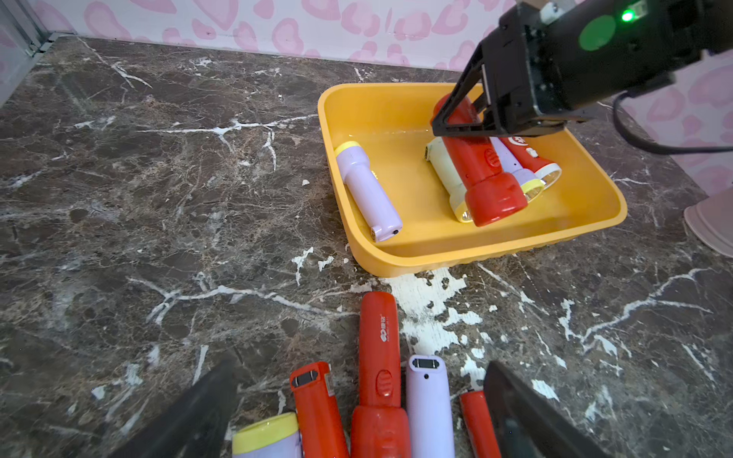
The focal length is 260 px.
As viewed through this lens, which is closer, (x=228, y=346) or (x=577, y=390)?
(x=228, y=346)

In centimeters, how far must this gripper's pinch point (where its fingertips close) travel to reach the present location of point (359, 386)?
13.9

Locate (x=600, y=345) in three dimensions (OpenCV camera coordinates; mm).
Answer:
(274, 126, 291)

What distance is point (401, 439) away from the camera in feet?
0.61

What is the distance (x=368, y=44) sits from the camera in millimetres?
520

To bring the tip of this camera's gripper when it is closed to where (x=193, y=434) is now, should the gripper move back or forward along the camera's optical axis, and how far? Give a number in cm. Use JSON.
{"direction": "back", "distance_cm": 2.2}

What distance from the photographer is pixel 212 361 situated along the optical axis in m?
0.22

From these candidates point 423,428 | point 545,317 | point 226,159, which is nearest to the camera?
point 423,428

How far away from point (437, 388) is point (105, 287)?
0.31m

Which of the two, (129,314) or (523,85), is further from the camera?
(129,314)

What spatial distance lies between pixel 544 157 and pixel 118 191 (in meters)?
0.56

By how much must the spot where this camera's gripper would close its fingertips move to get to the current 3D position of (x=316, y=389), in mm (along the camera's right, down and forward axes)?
(-32, 65, 99)

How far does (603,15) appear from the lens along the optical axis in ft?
0.46

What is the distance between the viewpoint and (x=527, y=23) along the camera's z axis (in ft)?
0.52

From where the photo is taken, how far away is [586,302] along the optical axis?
31.6cm

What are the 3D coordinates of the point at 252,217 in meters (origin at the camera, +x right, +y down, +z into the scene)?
(-0.124, -0.010, 0.300)

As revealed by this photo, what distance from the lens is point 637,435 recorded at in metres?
0.25

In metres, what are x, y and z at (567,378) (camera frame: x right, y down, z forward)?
(0.217, 0.147, 0.267)

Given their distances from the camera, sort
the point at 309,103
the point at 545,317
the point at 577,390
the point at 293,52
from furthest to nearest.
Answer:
the point at 293,52
the point at 309,103
the point at 545,317
the point at 577,390

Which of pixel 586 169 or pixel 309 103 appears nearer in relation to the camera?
pixel 586 169

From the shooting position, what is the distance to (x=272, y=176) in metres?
0.33

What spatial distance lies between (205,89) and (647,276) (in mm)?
686

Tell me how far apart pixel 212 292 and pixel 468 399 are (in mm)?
253

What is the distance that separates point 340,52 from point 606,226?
0.51m

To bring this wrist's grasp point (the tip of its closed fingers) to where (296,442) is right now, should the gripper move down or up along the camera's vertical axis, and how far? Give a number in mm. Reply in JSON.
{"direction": "down", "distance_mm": 92}

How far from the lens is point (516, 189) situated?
0.714 feet

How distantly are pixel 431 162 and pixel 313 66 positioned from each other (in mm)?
287
